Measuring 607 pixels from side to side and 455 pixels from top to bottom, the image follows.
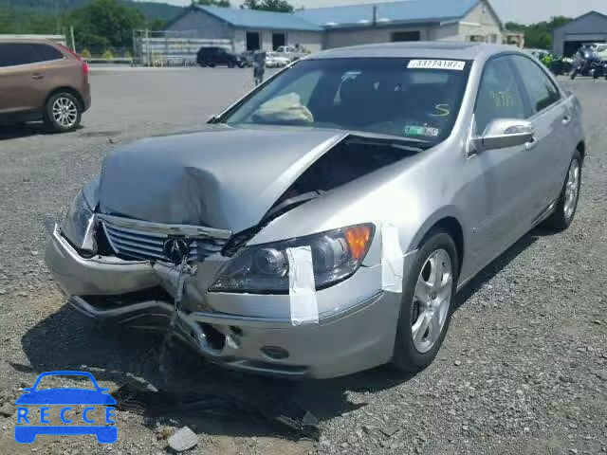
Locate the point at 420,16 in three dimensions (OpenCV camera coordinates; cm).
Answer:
(1118, -2015, 6119)

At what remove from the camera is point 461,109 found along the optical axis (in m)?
3.89

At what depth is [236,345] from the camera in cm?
281

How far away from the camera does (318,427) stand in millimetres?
2889

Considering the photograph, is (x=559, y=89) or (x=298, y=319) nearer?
(x=298, y=319)

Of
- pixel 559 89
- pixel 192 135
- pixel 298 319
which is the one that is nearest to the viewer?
pixel 298 319

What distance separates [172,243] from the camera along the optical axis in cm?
299

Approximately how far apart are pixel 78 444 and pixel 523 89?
153 inches

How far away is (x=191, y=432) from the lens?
2.83 meters

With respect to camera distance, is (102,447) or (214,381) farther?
(214,381)

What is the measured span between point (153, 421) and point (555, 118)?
3.92 meters

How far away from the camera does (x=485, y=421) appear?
295 centimetres

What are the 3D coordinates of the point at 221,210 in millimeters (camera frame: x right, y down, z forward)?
(-375, -76, 2932)

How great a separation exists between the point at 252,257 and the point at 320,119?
1.75 meters

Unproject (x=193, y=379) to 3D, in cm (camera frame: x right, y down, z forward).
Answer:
(-57, 78, 329)

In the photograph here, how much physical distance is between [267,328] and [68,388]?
119 cm

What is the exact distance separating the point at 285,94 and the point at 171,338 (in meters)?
2.24

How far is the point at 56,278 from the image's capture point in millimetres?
3420

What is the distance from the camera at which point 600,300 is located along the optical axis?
4320mm

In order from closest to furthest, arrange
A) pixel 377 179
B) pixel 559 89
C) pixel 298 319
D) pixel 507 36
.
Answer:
1. pixel 298 319
2. pixel 377 179
3. pixel 559 89
4. pixel 507 36

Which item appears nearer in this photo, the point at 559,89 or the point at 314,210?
the point at 314,210

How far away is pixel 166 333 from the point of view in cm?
307

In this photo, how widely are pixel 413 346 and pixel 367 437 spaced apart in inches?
22.4
